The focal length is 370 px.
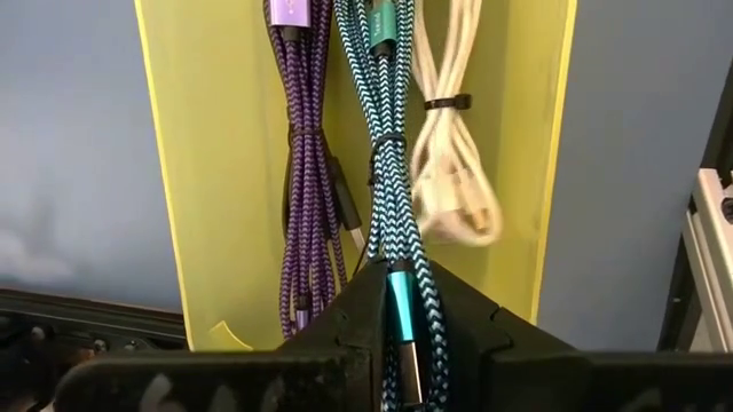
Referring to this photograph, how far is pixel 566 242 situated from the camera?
0.566ft

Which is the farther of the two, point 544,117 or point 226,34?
point 226,34

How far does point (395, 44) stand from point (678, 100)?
0.12 metres

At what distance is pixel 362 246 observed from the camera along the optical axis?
162 mm

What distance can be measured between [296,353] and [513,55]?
0.16m

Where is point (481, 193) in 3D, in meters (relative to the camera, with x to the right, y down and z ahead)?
(0.041, -0.006, 0.134)

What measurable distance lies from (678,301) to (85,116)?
313 mm

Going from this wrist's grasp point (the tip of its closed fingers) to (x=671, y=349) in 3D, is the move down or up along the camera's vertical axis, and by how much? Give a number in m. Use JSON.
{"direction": "down", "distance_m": 0.048}

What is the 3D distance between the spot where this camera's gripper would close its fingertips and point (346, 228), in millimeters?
55

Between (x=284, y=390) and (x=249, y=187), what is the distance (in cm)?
14.7

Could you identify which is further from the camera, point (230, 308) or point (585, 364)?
point (230, 308)

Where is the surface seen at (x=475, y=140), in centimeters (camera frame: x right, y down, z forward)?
(4.7, -3.1, 16.4)

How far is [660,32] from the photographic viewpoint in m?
0.14

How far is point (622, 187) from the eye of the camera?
162 mm

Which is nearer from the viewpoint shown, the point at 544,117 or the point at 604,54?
the point at 544,117

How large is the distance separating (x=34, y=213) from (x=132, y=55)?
0.12m

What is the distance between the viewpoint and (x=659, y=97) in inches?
5.92

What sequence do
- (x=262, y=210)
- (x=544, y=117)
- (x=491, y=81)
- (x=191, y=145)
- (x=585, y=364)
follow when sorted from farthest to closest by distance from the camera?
(x=262, y=210) → (x=491, y=81) → (x=191, y=145) → (x=544, y=117) → (x=585, y=364)

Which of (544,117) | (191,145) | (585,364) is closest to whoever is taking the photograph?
(585,364)

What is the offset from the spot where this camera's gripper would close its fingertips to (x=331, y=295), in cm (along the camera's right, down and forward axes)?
(-2.6, 1.6, 4.1)

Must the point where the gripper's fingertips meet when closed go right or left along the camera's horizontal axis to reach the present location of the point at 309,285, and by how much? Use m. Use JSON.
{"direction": "left", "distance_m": 0.034}

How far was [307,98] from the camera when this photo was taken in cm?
13.7

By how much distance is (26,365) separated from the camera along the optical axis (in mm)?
222

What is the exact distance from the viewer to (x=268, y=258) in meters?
0.19

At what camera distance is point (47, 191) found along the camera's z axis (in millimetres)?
218

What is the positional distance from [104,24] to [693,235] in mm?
290

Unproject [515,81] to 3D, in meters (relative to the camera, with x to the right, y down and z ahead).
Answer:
(0.061, -0.054, 0.155)
